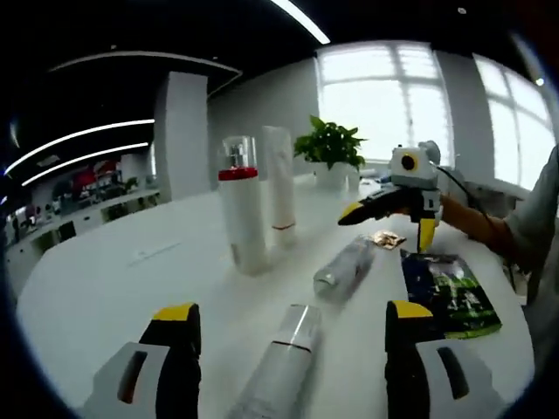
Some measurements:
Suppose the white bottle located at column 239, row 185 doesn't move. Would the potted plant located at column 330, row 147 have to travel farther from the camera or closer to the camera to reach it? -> closer
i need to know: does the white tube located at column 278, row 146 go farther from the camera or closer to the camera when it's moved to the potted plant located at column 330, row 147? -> farther
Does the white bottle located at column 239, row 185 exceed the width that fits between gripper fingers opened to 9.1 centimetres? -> no
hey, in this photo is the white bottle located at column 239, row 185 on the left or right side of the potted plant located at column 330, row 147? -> left
